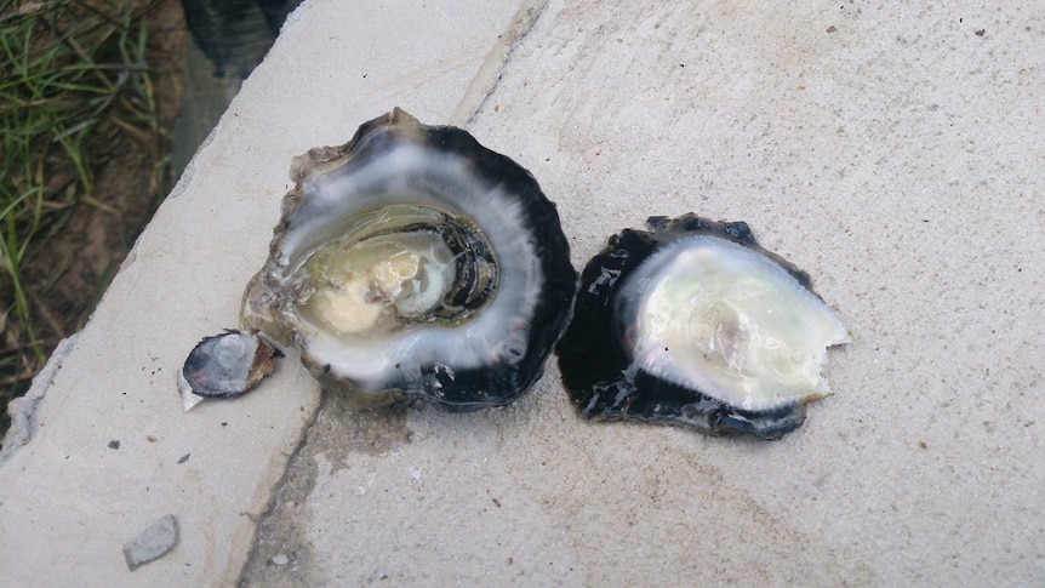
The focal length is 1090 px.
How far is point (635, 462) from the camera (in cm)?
33.6
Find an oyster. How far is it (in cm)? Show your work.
Position in the image: (415, 269)
Edges: (272, 243), (572, 298)
Apparent size = √((572 − 272)² + (298 − 243)²) = 305 px
Real size ≈ 8.9 cm
Distance = focal length × real size / apparent size = 1090 × 8.9 / 305 = 31.8 cm
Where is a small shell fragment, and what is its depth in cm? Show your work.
Position in the image: (224, 366)
Edges: (178, 387), (272, 347)
Apparent size = √((272 − 178)² + (387 − 347)²) = 102 px
Real size ≈ 3.2 cm
Distance = focal length × real size / apparent size = 1090 × 3.2 / 102 = 34.2 cm
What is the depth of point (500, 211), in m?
0.32
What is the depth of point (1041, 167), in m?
0.36
